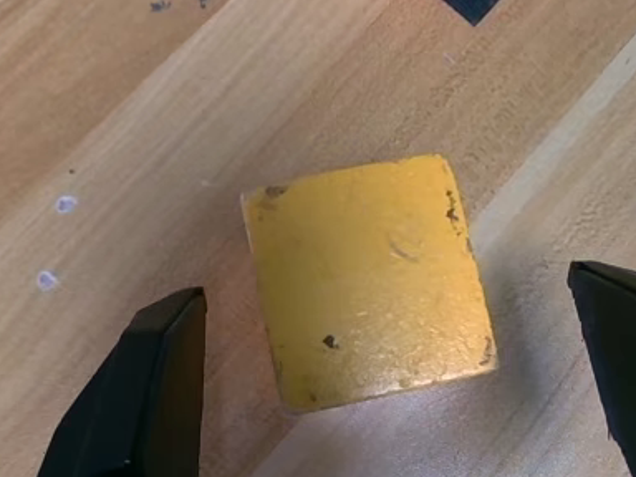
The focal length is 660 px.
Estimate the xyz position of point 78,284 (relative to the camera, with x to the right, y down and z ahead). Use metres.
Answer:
(-0.053, 0.010, 0.145)

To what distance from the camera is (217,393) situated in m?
0.142

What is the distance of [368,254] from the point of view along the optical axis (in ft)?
0.369

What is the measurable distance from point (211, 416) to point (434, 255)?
63 mm

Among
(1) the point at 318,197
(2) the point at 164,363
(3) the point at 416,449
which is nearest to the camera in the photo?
(2) the point at 164,363

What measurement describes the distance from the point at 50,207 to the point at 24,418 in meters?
0.047

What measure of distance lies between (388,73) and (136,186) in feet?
0.217

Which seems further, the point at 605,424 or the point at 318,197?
the point at 605,424

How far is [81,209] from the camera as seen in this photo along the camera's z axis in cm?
14.8

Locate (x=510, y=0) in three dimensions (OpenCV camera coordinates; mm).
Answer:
(49, -60, 169)

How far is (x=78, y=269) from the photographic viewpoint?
145mm

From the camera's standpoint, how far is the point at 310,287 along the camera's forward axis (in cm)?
11.1

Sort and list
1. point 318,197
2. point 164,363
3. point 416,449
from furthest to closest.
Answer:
point 416,449 > point 318,197 > point 164,363

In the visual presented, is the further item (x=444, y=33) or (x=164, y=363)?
(x=444, y=33)

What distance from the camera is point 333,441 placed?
5.61 inches

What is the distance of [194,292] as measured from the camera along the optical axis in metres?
0.119

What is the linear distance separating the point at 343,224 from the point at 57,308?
2.81 inches

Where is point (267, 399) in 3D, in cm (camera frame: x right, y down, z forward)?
(-1.1, 3.6, 14.3)

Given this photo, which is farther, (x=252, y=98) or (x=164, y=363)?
(x=252, y=98)

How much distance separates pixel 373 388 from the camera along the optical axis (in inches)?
4.23

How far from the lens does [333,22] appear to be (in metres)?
0.164

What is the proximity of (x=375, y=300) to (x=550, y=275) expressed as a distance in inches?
2.49

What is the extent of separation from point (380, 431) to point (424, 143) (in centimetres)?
6.9
